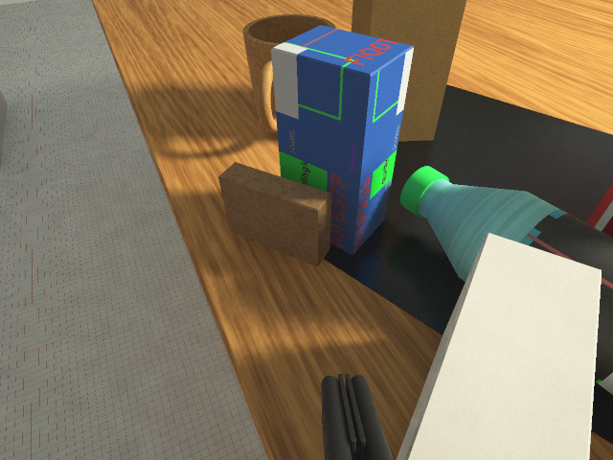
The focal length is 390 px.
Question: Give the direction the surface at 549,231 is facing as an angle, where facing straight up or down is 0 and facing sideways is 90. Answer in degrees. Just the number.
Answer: 15

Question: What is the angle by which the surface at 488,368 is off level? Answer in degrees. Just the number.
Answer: 0

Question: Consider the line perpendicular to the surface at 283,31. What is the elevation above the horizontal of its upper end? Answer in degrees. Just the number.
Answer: 3

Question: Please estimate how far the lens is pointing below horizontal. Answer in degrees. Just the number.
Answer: 44

